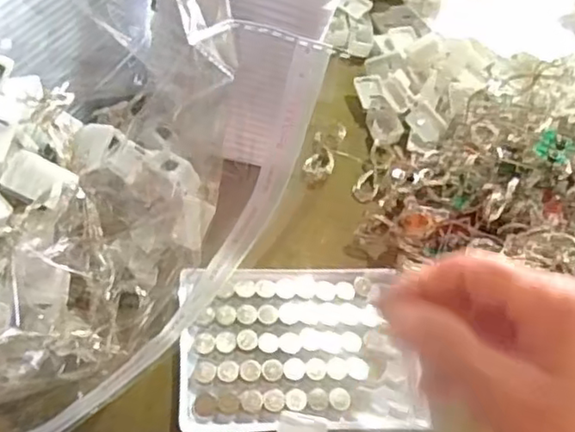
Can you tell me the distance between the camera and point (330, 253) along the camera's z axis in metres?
0.391

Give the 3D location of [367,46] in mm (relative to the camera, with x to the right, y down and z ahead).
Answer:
(59, -126, 488)

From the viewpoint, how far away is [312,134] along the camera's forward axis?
1.448ft

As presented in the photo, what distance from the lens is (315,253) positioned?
1.278 ft

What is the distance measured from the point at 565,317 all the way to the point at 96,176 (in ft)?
0.726

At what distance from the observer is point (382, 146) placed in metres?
0.443

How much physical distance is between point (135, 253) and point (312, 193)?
0.134m

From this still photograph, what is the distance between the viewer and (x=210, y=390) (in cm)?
32.8

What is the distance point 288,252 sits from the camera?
15.22 inches

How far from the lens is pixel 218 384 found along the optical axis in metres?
0.330

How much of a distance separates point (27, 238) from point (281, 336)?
5.81 inches

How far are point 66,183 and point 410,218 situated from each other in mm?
203

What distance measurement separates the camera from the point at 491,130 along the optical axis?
403mm

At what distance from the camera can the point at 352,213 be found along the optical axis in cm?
41.1

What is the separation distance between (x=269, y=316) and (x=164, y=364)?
0.206ft

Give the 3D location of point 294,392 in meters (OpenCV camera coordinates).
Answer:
(0.003, 0.093, 0.332)

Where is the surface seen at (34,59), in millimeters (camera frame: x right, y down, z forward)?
(-131, -80, 328)

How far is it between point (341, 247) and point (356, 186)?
0.048 metres
